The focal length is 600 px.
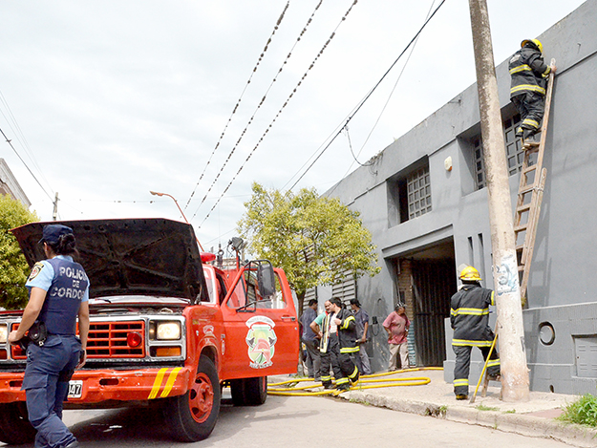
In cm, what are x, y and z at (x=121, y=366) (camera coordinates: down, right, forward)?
(127, -158, 544)

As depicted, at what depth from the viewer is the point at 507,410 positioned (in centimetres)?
649

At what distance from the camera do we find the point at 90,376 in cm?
530

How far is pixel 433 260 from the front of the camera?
15354 mm

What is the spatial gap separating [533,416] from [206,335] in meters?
3.37

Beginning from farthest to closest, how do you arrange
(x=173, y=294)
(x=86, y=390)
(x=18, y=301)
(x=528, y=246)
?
(x=18, y=301) > (x=528, y=246) > (x=173, y=294) > (x=86, y=390)

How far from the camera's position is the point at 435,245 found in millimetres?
13181

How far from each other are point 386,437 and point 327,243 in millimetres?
8761

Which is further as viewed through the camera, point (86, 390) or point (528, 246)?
point (528, 246)

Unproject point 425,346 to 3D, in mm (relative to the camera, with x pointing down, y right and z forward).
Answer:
(3033, 3152, 14952)

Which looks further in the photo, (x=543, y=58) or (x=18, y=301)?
(x=18, y=301)

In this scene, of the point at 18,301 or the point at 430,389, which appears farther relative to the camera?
the point at 18,301

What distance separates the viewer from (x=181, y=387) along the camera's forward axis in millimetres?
5306

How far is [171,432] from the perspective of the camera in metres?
5.68

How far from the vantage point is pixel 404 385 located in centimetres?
1018

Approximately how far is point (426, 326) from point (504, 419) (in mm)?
8940

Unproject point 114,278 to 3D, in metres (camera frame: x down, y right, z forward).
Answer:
(0.62, -2.11, 6.95)

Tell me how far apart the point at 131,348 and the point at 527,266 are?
556cm

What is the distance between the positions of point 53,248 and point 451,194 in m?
8.56

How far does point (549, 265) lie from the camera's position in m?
8.68

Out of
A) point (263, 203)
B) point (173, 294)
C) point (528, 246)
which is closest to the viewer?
point (173, 294)

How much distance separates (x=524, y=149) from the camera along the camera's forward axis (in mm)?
8924

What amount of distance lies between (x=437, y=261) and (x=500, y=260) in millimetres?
8276
